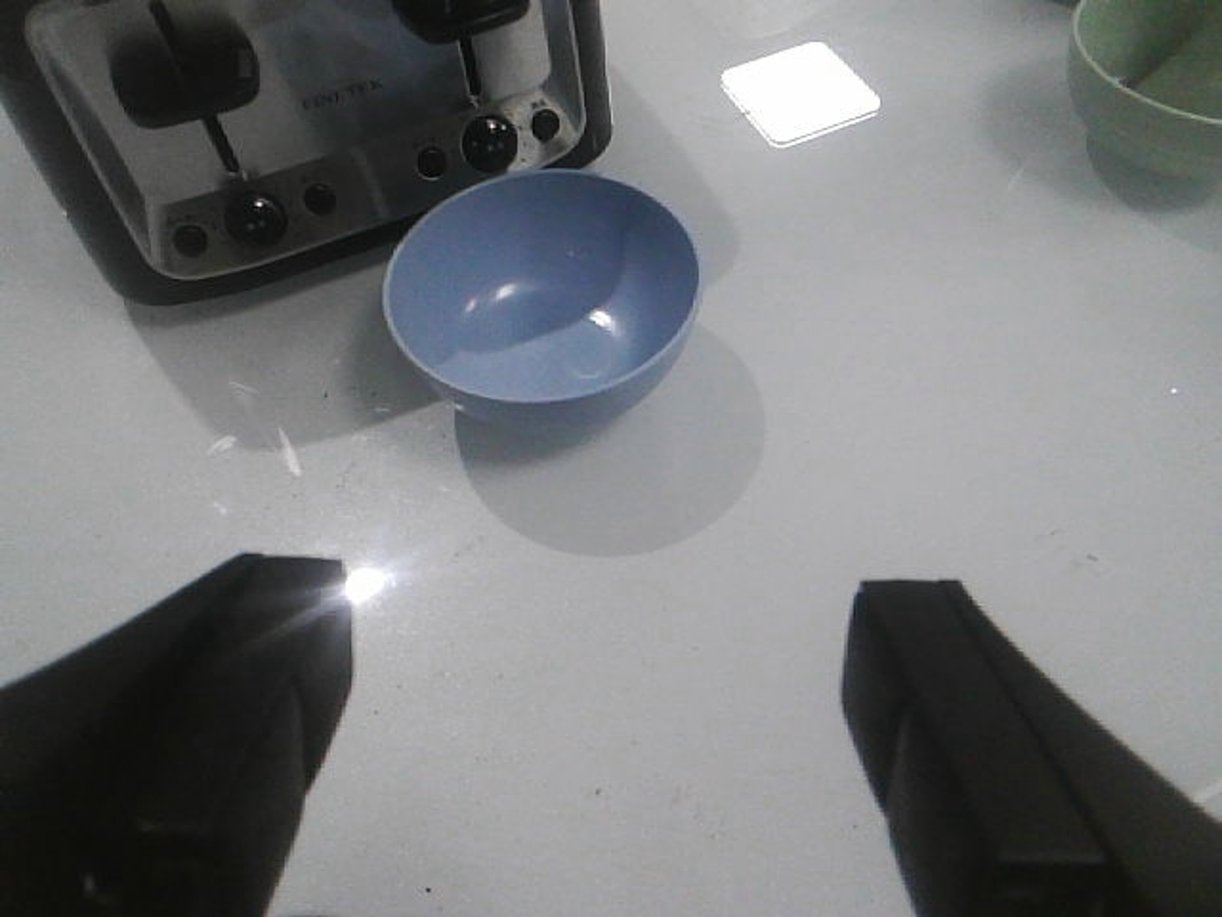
1. The blue bowl at [541, 295] remains still. In the picture, must the green bowl at [1142, 56] travel down or up to get to it?
A: down B: up
A
2. Pretend the robot grabs the blue bowl at [541, 295] and brings it to the green bowl at [1142, 56]. Does the gripper carry it left or right in the frame?
A: left B: right
B
3. Does the blue bowl at [541, 295] have a width above 7 cm?
A: No B: Yes
B
